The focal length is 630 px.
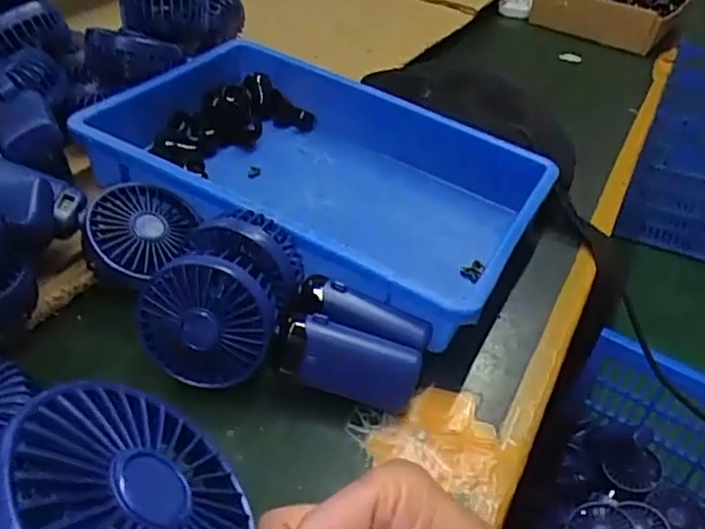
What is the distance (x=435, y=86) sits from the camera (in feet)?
2.20

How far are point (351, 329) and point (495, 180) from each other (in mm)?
275

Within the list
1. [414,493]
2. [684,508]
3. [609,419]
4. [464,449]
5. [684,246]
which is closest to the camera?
[414,493]

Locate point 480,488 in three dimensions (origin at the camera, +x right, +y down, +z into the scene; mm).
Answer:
(78, 137, 387)

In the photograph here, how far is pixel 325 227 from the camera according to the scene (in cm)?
59.6

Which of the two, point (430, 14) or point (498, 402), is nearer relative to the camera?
point (498, 402)

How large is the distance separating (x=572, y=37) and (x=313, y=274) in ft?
2.98

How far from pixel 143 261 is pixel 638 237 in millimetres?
1615

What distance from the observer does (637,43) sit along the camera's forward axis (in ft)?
4.17

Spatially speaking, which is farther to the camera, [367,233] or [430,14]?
[430,14]

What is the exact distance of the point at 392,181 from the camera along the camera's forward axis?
2.052ft

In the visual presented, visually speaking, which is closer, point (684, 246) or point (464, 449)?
point (464, 449)

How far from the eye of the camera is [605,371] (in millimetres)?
1046

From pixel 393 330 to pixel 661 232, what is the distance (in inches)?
63.36

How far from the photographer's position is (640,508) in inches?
35.01

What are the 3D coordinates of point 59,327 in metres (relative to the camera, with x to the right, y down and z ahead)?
(-0.211, 0.046, 0.456)

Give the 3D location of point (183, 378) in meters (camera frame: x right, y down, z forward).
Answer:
(-0.112, 0.076, 0.421)

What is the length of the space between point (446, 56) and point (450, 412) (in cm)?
64.8

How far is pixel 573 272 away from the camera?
1.849 feet

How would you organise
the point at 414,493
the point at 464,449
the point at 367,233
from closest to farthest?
the point at 414,493 → the point at 464,449 → the point at 367,233

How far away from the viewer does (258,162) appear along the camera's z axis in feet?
2.02

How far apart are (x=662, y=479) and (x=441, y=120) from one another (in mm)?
716

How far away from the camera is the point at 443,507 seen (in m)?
0.23
